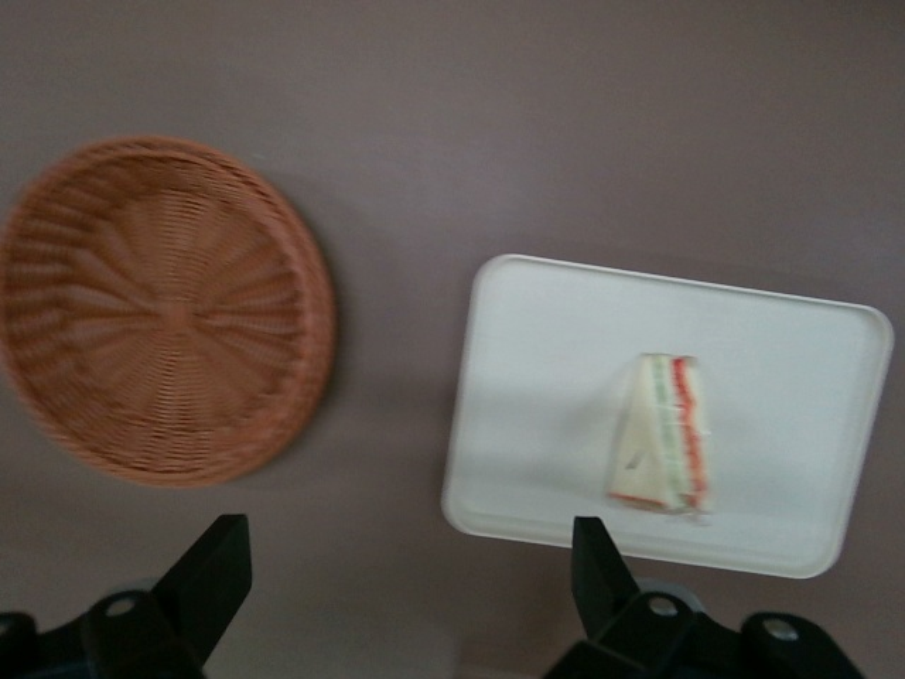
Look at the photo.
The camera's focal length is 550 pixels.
- Where do I need to move, side to side and up and down, to be pointing at the basket at (156, 306)? No need to be exact.
- left 258 millimeters / up 33 millimeters
- Should the TCP slide left or right to align with the sandwich at (666, 451)?
- right
- how far forward along the approach axis is the basket at (156, 306) relative to the finger tips
No need to be exact.
- 343 millimeters
- Along the approach direction, how far must the gripper still advance to reach the sandwich at (666, 451)? No need to be exact.
- 270 millimeters
